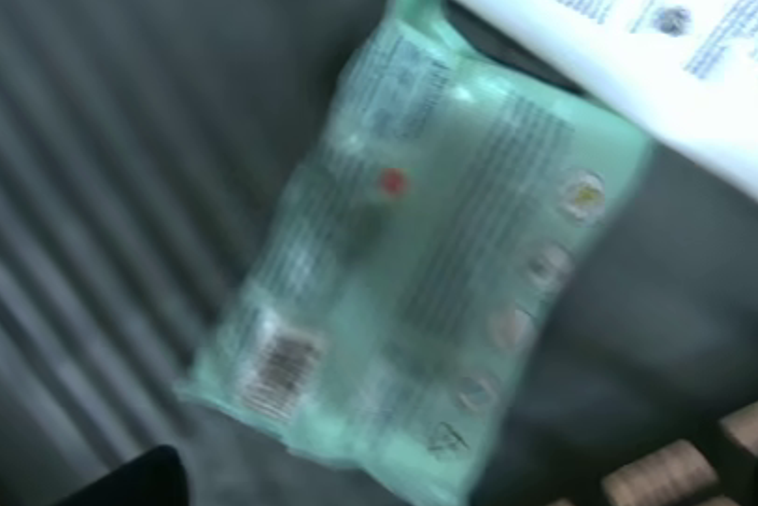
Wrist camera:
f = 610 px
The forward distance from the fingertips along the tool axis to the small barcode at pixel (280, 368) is 72 mm.
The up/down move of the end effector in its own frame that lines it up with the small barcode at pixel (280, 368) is 30 mm down.
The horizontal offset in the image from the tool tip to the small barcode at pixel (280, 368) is 50 mm to the left.
